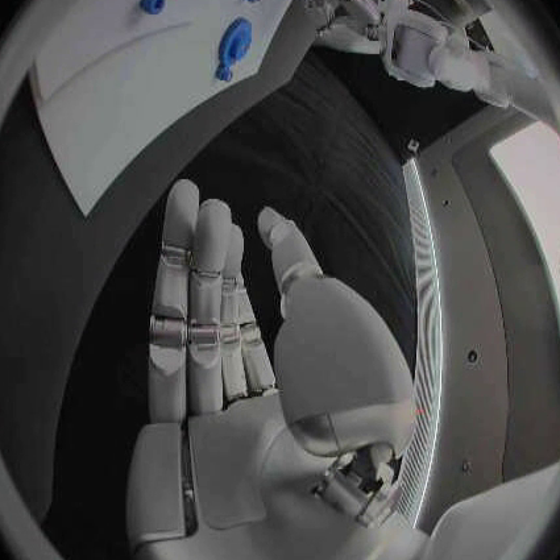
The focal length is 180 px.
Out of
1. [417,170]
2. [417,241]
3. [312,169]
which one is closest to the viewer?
[312,169]

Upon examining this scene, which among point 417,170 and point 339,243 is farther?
point 417,170

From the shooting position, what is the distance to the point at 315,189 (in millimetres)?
897

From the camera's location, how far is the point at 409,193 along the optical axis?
181.2 centimetres

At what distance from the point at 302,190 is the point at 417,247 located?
1.373 meters

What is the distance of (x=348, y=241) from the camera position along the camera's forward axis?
929 mm

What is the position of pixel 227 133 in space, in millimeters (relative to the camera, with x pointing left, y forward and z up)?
(243, 705, 549)

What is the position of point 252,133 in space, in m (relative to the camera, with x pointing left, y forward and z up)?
(0.138, 0.780, 0.593)

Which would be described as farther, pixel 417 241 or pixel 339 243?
pixel 417 241

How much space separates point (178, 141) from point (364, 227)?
1.088m

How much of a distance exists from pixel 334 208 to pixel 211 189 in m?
0.646

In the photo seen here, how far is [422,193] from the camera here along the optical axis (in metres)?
1.696

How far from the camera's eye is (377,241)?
1099mm

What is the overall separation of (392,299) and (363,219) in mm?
465

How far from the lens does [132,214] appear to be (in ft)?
0.678

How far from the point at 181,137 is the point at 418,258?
1859 mm

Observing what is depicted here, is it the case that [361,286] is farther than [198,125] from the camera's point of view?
Yes

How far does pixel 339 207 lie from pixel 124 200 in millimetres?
992

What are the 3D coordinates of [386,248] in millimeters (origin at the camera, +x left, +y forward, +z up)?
(-773, 1146, 191)

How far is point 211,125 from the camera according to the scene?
295mm

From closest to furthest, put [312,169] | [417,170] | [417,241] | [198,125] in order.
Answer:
1. [198,125]
2. [312,169]
3. [417,241]
4. [417,170]

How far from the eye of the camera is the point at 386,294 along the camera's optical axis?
1011 millimetres

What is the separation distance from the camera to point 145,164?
0.177 meters
